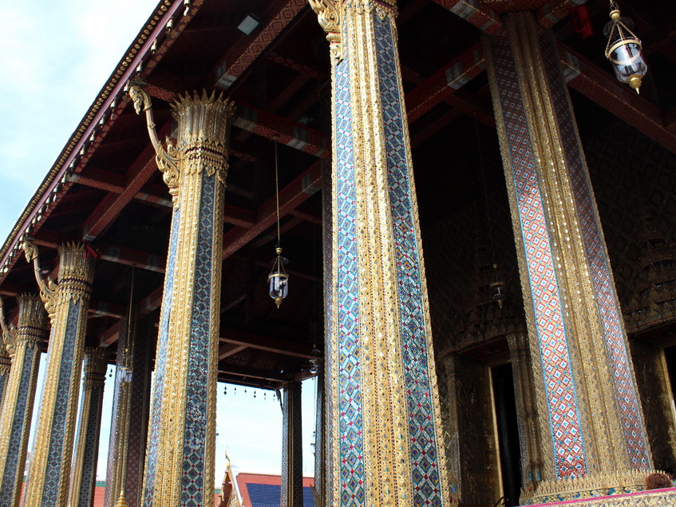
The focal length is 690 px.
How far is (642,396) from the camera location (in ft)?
24.8

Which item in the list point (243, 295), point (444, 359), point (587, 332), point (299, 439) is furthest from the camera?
point (299, 439)

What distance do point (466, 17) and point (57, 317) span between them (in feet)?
22.7

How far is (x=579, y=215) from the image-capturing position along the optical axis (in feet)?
17.3

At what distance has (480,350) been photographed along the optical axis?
9201 mm

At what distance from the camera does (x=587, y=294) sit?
4.89 metres

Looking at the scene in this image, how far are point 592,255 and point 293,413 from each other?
11167 mm

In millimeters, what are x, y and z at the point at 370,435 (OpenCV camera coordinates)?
(154, 858, 3257)

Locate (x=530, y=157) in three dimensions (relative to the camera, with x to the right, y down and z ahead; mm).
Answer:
(1521, -757, 5489)

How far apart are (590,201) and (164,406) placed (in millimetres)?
3773

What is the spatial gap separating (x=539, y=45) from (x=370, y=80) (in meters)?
2.40

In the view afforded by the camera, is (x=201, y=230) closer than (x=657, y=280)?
Yes

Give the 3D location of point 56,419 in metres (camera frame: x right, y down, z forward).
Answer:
(-3.62, 2.13, 8.85)

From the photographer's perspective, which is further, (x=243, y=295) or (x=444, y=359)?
(x=243, y=295)

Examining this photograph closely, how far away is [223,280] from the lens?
40.7 feet

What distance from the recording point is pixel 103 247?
1024 cm

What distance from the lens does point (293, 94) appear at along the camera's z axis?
8217mm

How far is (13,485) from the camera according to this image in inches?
396

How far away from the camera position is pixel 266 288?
42.8ft

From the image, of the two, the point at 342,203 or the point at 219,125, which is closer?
the point at 342,203

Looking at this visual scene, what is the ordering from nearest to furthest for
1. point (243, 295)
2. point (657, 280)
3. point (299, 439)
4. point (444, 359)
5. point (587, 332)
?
point (587, 332)
point (657, 280)
point (444, 359)
point (243, 295)
point (299, 439)

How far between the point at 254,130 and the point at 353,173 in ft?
12.3

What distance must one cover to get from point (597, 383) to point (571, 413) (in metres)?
0.26
